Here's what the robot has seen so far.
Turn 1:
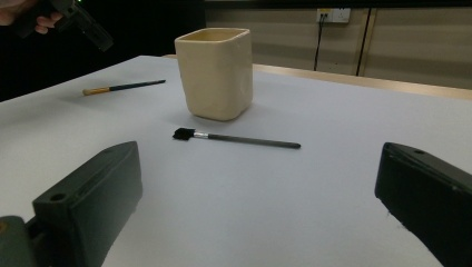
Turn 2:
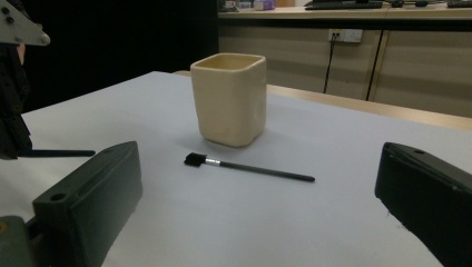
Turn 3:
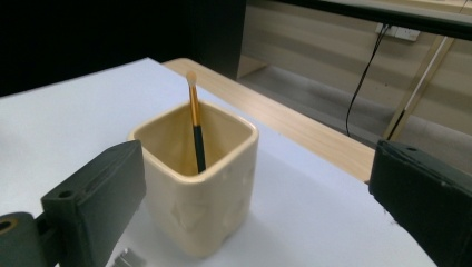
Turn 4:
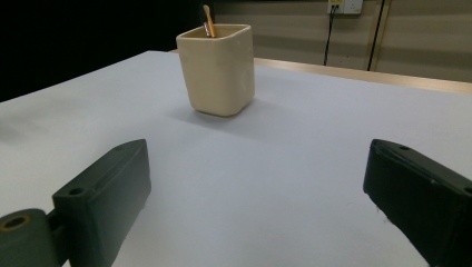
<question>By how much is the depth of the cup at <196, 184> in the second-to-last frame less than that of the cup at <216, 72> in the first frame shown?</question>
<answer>14 cm</answer>
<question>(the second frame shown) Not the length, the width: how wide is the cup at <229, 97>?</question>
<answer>10 cm</answer>
